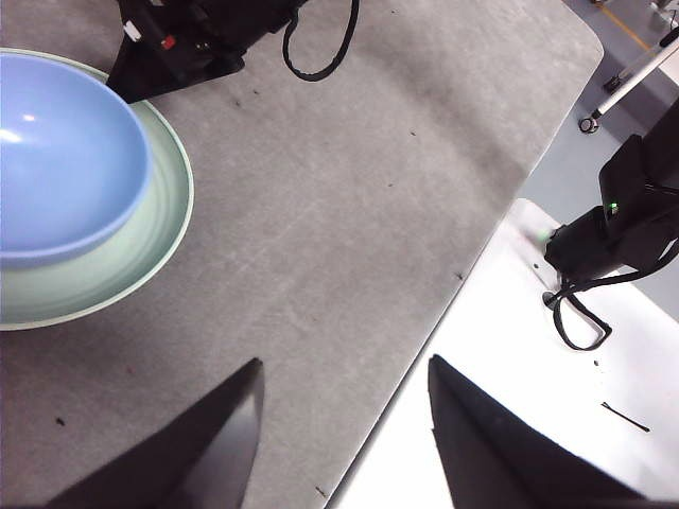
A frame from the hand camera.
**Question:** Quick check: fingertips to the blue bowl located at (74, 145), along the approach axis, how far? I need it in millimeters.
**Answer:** 225

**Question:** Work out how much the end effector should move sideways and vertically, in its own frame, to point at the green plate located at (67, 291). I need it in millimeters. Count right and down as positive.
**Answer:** [-166, 49]

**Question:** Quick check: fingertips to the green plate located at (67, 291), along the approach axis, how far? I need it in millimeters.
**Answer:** 155

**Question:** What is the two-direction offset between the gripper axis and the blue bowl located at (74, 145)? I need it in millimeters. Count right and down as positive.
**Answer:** [-184, -26]

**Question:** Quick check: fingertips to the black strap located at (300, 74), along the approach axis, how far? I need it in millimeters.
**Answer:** 371

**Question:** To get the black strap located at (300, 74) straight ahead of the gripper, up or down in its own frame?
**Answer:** up

